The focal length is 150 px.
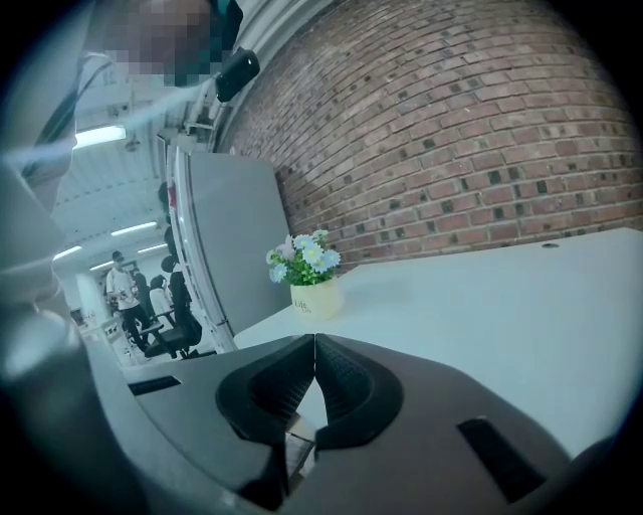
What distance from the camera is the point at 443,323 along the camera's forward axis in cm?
17.3

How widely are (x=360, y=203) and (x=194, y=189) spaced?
2.414ft

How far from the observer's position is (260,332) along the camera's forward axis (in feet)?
0.982

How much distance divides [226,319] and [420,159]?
0.993 metres

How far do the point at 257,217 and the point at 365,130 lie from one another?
0.650 m

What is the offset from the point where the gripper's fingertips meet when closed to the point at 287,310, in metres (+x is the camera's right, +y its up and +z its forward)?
(-0.082, -0.092, 0.286)

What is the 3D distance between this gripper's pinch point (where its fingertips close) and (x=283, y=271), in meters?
0.187

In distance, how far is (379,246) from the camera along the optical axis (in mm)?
623

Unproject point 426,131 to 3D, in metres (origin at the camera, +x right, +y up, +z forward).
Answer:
(0.373, 0.443, 0.377)

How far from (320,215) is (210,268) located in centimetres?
58.0

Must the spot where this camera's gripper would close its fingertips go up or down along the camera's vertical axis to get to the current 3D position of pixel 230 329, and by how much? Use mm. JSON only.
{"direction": "down", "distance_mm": 268}

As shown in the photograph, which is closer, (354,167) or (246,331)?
(246,331)

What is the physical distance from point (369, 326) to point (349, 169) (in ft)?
2.076

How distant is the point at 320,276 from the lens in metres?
0.290

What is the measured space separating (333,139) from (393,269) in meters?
0.642

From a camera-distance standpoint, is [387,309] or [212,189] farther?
[212,189]

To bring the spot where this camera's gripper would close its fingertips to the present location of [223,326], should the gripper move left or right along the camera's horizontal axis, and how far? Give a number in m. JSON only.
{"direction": "left", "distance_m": 0.412}

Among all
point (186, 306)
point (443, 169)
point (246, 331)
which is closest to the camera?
point (246, 331)

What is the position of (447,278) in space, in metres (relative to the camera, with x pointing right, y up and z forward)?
(0.302, -0.051, 0.297)

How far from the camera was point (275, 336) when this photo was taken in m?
0.271

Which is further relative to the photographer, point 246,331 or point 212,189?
point 212,189

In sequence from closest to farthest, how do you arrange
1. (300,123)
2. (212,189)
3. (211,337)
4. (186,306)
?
(212,189) → (300,123) → (211,337) → (186,306)

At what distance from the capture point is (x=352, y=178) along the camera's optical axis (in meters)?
0.618

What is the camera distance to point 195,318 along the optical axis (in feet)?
3.952

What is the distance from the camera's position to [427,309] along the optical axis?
0.221 metres

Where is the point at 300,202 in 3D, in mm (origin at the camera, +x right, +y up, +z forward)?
(-115, 315, 848)

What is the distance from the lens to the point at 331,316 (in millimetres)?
293
